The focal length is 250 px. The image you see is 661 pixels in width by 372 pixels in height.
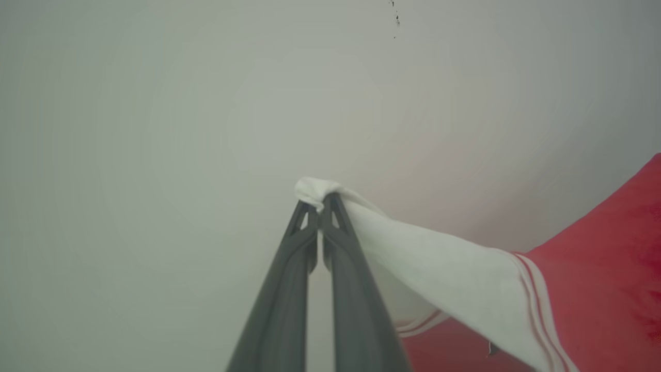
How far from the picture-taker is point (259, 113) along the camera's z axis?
13.00 inches

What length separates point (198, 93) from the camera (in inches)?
11.98

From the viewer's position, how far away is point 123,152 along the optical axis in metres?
0.291

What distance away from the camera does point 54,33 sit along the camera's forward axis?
255mm

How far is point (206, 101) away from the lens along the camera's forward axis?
1.014 feet

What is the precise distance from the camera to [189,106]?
0.303 metres
